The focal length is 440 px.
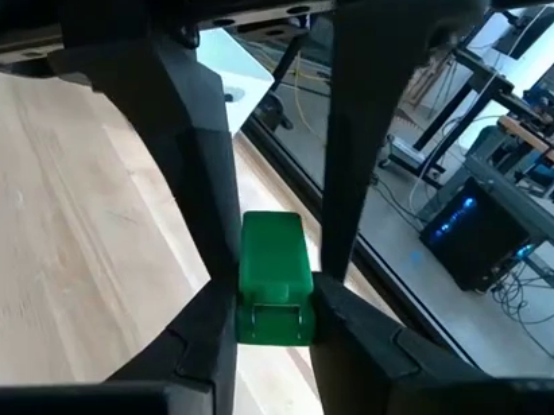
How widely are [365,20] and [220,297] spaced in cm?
6.4

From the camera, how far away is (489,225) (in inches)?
101.63

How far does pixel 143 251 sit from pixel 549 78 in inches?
147.46

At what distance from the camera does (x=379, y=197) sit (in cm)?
308.4

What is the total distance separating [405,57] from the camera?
0.317ft

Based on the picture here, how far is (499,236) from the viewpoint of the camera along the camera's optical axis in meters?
2.541

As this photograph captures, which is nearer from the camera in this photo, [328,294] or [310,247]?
[328,294]

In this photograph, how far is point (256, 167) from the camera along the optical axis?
0.463 meters

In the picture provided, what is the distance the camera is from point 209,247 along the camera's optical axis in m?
0.119

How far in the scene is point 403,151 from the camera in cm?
357.4

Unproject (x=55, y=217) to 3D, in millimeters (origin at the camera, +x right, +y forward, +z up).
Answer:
(-139, 262, -6)

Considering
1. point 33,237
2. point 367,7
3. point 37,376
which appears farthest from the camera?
point 33,237

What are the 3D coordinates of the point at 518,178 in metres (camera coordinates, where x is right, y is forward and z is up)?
(1.515, 2.912, 0.182)

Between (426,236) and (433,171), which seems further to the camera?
(433,171)

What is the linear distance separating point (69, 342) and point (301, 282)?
0.535ft

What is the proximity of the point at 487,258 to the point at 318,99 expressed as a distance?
6.711ft

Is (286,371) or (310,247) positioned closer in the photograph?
(286,371)

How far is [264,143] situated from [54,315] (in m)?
0.327

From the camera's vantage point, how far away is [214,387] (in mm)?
61

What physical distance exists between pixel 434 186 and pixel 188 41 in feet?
11.820

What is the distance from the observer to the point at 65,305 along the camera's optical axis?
22.1 centimetres

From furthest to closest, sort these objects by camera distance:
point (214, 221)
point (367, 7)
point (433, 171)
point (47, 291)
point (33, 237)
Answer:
point (433, 171)
point (33, 237)
point (47, 291)
point (214, 221)
point (367, 7)

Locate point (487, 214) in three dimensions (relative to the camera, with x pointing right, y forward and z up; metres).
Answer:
(1.185, 2.600, -0.044)
